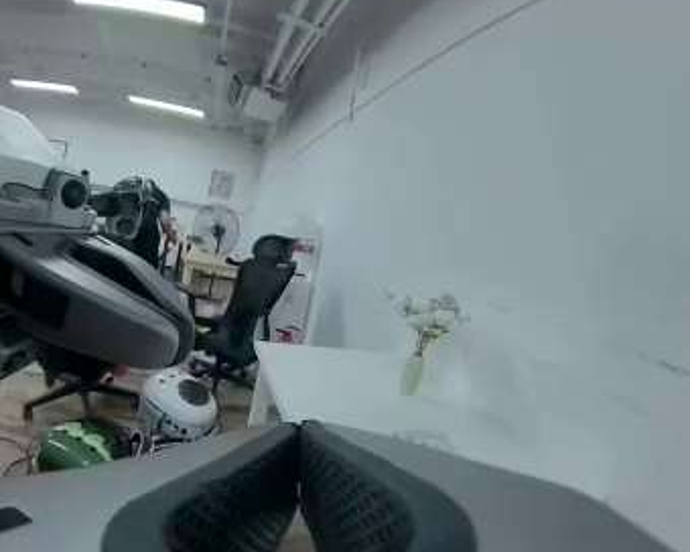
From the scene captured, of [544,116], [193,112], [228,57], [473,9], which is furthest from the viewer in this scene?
[193,112]

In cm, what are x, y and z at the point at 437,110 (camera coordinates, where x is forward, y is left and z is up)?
(142.5, -48.1, 81.7)

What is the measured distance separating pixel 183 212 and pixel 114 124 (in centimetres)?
220.5

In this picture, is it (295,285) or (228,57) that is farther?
(228,57)

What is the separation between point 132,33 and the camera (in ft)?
9.510

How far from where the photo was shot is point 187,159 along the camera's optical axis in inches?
196.08

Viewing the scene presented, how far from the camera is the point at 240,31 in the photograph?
2.943m

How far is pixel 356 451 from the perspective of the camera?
0.089 meters

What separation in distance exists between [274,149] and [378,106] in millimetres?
3079

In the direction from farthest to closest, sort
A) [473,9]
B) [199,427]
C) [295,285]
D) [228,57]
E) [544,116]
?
[228,57]
[295,285]
[199,427]
[473,9]
[544,116]

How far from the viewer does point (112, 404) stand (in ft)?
5.171

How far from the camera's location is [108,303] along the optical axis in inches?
4.22

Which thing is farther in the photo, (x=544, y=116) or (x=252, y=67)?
(x=252, y=67)

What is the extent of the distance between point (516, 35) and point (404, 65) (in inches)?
33.48

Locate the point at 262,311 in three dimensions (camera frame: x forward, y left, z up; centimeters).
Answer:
(203.3, 55.7, -24.7)

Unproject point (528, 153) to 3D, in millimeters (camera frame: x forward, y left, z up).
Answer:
(967, -644, 413)

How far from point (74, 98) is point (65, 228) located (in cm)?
702.6

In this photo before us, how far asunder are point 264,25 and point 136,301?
4127 mm

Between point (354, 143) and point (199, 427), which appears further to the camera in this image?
point (354, 143)

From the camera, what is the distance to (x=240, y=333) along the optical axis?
194.3 centimetres

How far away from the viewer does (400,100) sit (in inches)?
68.06

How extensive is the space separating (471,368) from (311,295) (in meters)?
1.620

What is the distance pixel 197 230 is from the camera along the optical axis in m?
4.696
